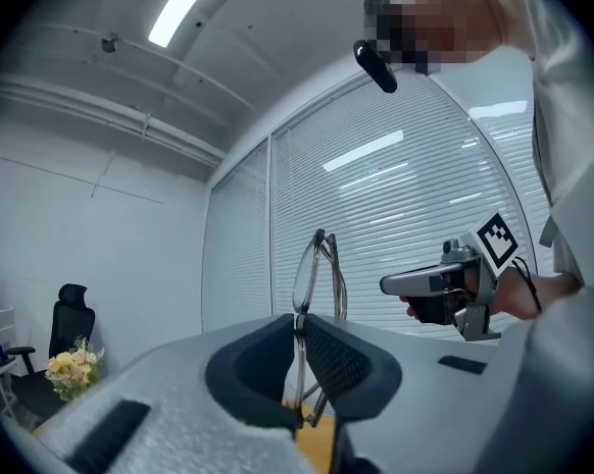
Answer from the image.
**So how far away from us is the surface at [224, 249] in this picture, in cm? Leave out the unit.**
123.8

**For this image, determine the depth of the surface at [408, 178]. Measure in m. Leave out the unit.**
0.496

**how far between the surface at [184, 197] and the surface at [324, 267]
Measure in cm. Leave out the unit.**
203.7

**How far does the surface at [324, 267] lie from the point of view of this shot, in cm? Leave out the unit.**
65.4

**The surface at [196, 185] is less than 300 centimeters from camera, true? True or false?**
True.

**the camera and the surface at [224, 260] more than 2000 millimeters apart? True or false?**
False.

